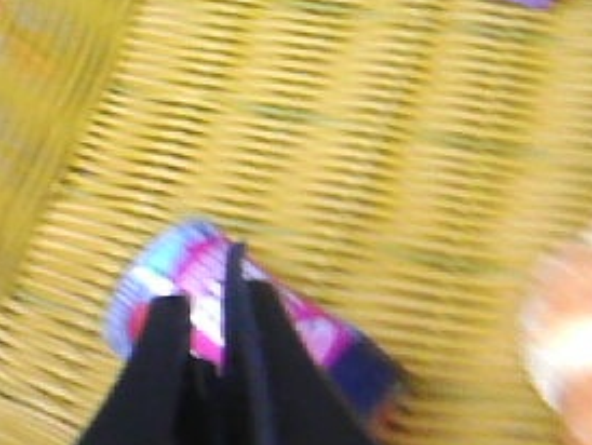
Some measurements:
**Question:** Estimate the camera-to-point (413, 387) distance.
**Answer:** 33.7 centimetres

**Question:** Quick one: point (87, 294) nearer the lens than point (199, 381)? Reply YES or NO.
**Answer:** NO

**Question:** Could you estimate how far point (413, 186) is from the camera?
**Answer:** 36.8 centimetres

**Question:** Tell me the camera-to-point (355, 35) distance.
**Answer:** 39.6 centimetres

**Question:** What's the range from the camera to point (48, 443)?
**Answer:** 29.7 centimetres

